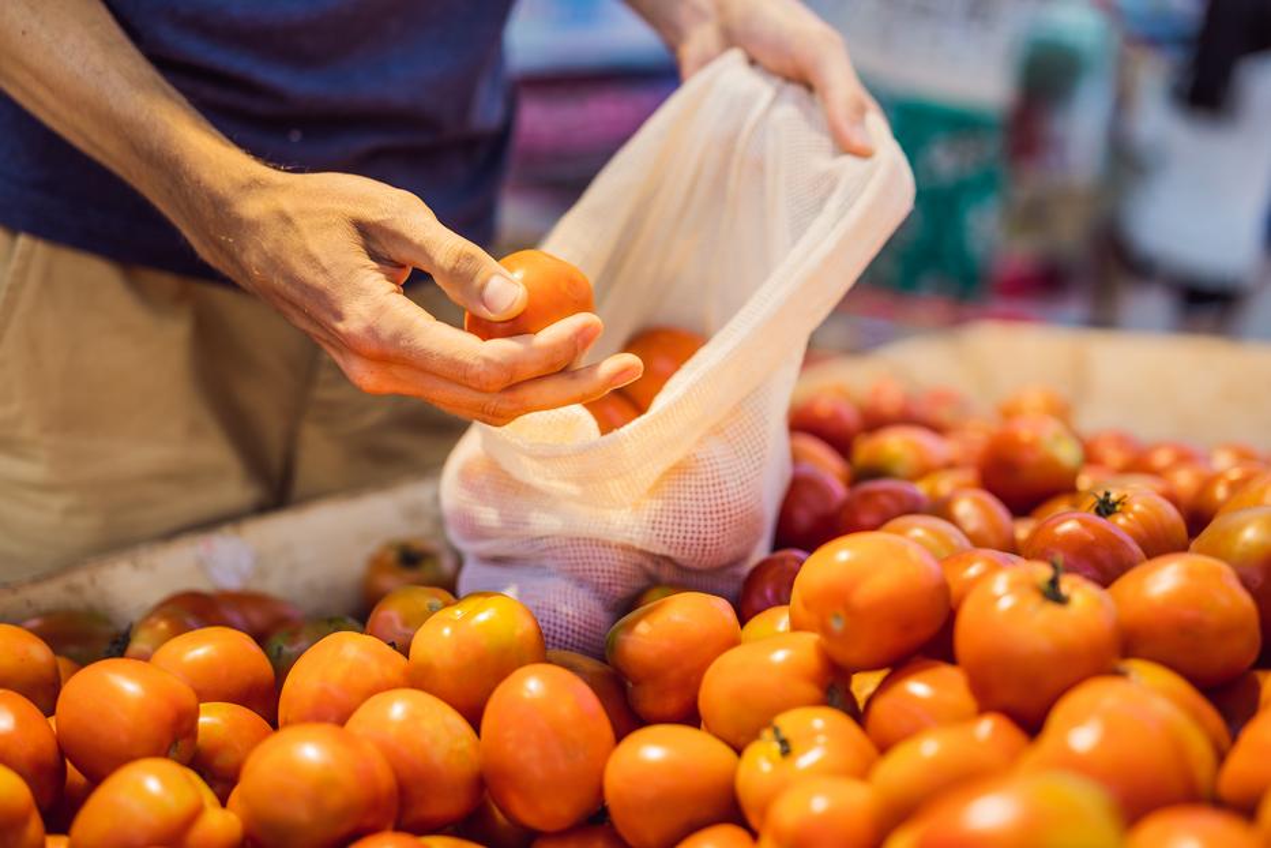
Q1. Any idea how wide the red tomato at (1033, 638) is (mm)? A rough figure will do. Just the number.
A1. 57

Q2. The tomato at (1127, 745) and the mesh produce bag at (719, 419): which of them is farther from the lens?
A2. mesh produce bag

